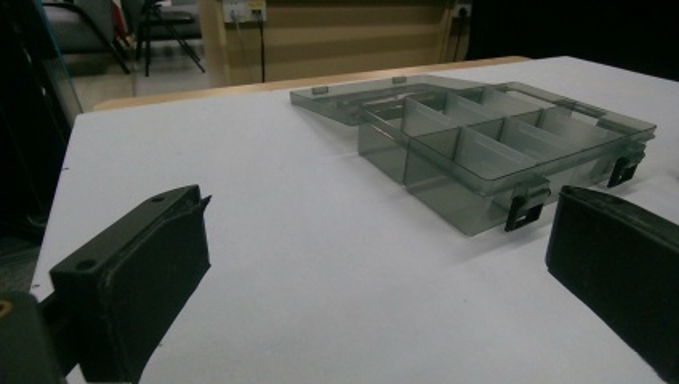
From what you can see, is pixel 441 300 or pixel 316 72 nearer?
pixel 441 300

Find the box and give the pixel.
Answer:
[489,136]

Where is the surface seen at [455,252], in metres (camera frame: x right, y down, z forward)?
(0.067, 0.034, 0.200)

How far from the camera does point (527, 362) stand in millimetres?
145

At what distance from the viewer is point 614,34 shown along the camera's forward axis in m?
0.848

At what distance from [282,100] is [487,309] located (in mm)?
316

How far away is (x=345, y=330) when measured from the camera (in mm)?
155

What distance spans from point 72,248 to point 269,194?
11.6 cm

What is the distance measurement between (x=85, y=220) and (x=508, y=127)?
0.299 metres

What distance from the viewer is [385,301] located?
6.67 inches

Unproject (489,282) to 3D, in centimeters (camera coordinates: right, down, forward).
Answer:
(7.9, 4.7, 18.2)

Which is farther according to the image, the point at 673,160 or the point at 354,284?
the point at 673,160

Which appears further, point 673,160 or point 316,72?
point 316,72

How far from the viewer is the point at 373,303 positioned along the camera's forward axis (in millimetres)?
168

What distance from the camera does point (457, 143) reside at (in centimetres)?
25.2

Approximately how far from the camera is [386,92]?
430 mm

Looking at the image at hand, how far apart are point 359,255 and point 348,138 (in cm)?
15.3

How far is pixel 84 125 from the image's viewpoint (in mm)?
326
